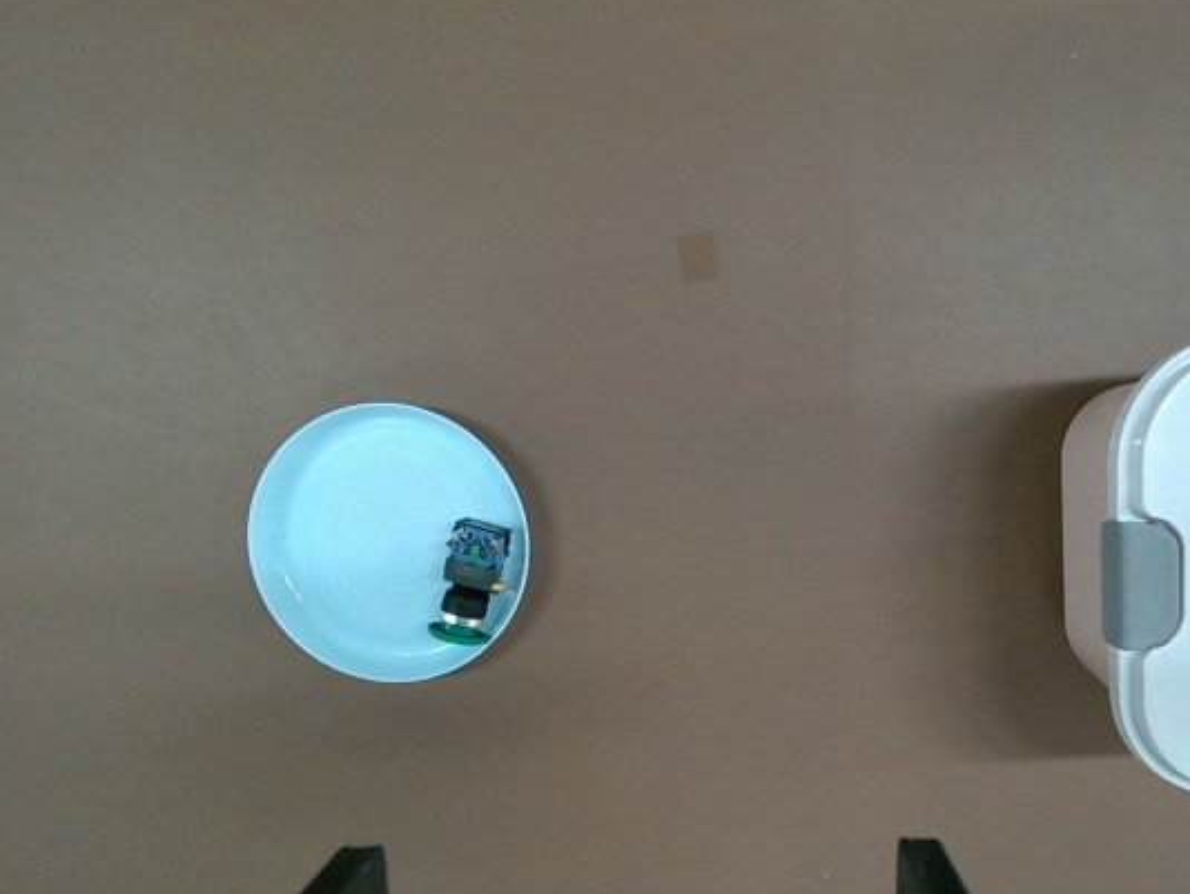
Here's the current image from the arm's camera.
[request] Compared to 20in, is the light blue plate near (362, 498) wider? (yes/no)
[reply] No
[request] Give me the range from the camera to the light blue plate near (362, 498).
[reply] 23in
